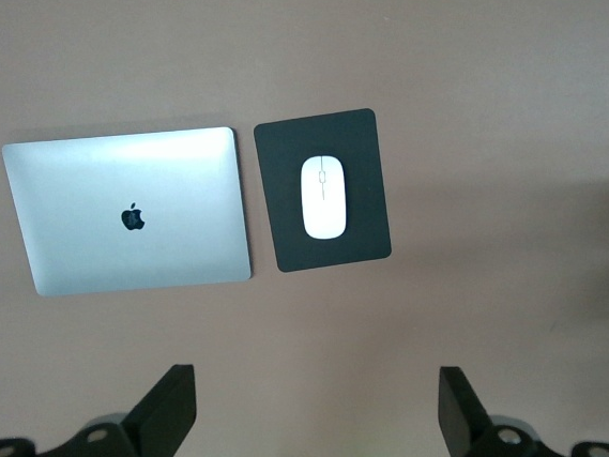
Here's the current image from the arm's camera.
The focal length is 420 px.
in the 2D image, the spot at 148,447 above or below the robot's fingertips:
Below.
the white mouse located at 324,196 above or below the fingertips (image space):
Above.
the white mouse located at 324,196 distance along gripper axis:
40.1cm.
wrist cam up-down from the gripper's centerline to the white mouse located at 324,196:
7.3cm up.
